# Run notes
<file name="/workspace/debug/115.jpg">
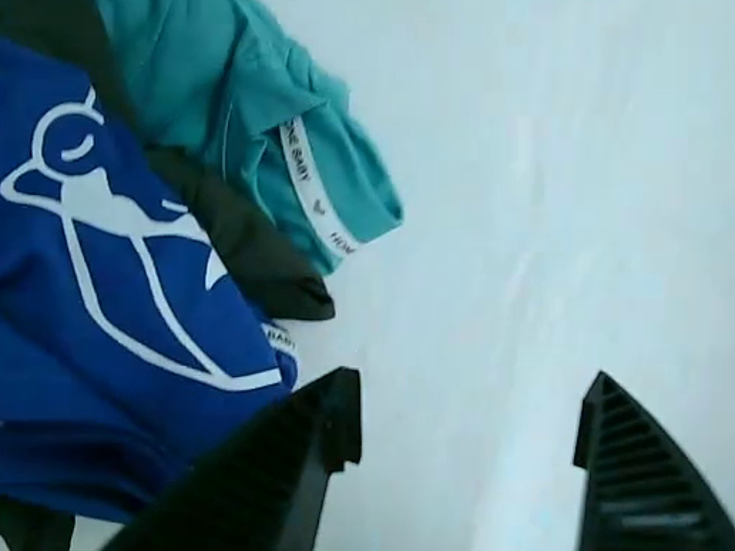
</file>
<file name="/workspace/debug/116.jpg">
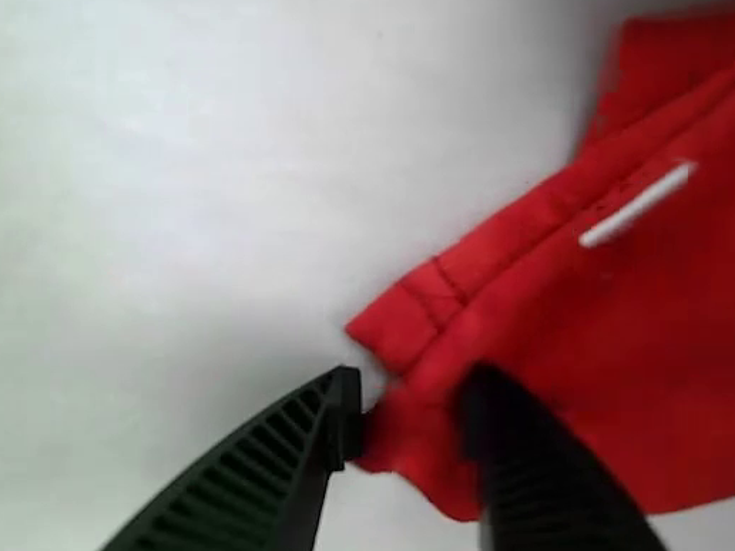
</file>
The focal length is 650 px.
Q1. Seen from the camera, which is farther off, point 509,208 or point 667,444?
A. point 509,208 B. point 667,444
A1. B.

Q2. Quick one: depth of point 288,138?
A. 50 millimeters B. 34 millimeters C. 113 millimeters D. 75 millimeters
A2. C.

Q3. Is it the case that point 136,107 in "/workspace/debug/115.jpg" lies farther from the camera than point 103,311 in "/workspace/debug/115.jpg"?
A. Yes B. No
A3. A.

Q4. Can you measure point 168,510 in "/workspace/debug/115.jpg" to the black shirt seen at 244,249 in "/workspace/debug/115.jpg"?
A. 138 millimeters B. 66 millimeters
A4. A.

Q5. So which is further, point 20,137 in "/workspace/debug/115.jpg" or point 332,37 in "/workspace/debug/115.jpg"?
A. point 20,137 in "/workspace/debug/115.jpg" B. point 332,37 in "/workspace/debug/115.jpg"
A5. B.

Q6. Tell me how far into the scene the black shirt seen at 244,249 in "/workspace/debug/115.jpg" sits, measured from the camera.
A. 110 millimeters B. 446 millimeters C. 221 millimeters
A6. C.

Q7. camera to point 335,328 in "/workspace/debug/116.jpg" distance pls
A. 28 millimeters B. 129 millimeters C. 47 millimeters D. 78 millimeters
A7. B.

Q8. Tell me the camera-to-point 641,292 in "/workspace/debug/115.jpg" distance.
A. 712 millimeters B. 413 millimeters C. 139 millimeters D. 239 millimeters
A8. D.

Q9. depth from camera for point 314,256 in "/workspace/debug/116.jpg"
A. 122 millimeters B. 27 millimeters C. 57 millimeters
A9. A.

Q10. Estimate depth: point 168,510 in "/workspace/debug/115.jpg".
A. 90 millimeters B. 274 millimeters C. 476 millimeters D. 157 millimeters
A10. A.

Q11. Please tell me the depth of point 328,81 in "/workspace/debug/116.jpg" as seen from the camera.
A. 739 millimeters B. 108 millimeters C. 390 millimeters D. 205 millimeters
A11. B.

